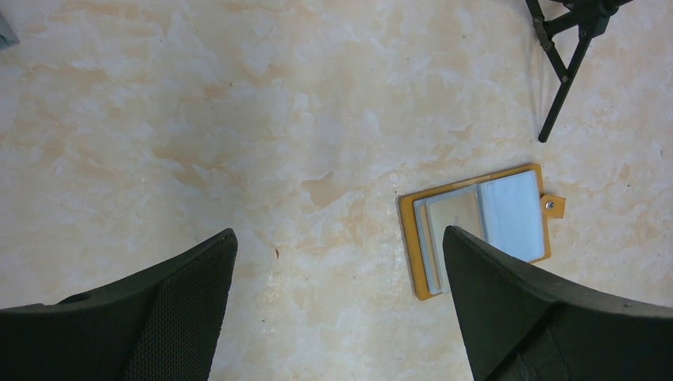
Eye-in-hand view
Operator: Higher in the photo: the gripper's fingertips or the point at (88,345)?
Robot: The gripper's fingertips
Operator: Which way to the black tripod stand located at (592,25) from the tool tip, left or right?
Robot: Right
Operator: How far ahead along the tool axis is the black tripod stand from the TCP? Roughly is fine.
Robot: 210 mm
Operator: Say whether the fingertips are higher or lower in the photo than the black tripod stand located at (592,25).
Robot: Lower
